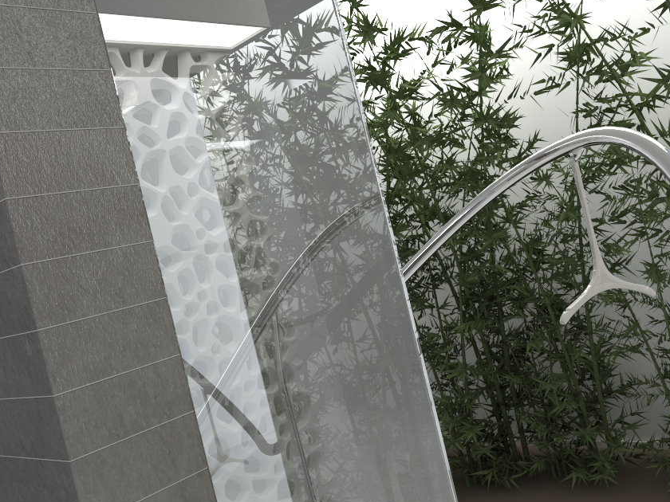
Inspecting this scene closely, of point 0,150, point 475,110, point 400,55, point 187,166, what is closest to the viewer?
point 0,150

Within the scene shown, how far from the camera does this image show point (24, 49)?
145 cm

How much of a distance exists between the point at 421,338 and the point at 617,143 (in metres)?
2.86

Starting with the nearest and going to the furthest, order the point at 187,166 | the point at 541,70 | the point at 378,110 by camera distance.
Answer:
the point at 187,166 < the point at 541,70 < the point at 378,110

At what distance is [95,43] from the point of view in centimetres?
158

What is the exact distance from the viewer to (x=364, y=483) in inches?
77.4

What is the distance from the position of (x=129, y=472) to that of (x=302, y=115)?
3.57ft

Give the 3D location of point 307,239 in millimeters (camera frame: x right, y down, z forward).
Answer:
(-77, -32, 1969)

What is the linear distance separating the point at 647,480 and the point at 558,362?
103 centimetres

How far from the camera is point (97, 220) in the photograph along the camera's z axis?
151 centimetres

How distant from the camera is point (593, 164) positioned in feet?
13.7

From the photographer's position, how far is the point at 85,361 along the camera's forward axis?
4.69 feet

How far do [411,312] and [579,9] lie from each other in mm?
3252

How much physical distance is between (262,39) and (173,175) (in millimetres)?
540

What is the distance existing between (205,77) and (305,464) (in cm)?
103

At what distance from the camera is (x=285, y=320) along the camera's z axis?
6.09 ft

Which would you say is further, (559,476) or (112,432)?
(559,476)

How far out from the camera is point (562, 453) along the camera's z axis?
454 cm

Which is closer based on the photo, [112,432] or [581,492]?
[112,432]

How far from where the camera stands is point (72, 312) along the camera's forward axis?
1428mm

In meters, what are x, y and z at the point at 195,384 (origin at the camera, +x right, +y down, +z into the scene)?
(-0.32, 0.31, 1.62)

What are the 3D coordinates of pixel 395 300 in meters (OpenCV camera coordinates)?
(0.19, 0.16, 2.21)

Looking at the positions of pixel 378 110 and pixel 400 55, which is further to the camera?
pixel 378 110
